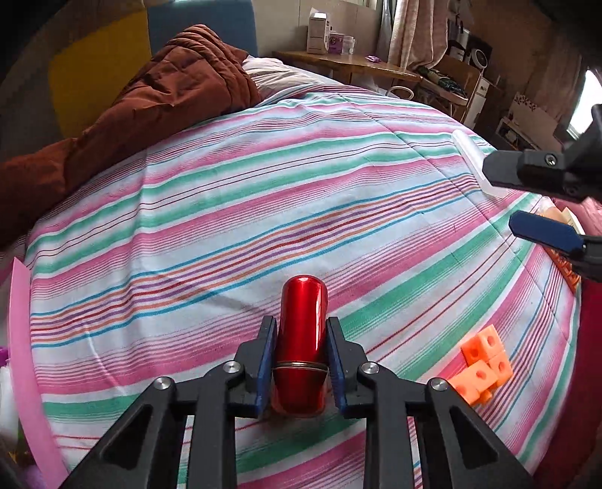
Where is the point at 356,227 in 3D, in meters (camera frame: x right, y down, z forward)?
(0.043, -0.027, 0.169)

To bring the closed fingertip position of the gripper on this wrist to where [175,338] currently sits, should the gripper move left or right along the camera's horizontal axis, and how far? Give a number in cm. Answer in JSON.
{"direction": "left", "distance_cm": 7.1}

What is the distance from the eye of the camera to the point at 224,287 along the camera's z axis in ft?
0.446

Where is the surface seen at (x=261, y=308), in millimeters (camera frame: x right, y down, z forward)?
(-22, 26, 130)

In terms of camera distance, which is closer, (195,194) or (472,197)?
(195,194)

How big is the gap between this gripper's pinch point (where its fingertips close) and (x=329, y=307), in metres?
0.020

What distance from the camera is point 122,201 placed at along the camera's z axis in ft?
0.566

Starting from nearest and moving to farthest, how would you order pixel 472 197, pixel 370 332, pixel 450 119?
pixel 370 332, pixel 472 197, pixel 450 119

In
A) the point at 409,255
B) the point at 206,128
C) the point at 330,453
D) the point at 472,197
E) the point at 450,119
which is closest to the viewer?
the point at 330,453

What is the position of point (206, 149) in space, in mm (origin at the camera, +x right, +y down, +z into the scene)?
(-102, -125, 217)

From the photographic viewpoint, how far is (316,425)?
95 mm

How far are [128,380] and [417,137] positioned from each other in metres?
0.422

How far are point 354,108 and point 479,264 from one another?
0.984ft

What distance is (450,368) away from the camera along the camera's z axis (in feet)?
0.363

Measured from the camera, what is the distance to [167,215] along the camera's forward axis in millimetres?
165

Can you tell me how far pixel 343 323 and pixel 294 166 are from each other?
152mm

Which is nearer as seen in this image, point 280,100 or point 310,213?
point 310,213

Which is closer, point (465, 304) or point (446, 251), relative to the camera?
point (465, 304)

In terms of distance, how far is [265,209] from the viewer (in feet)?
0.571

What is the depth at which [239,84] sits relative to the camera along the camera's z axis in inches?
10.88

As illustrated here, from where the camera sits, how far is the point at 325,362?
98mm

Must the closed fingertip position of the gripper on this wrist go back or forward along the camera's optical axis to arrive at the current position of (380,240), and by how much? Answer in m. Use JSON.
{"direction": "forward", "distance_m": 0.033}

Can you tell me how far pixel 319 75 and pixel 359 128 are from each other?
401mm

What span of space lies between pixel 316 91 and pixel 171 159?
298 mm

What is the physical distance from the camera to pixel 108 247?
0.144 metres

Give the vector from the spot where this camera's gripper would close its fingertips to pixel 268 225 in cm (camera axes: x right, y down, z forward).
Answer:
(-2.2, -6.2, 3.4)
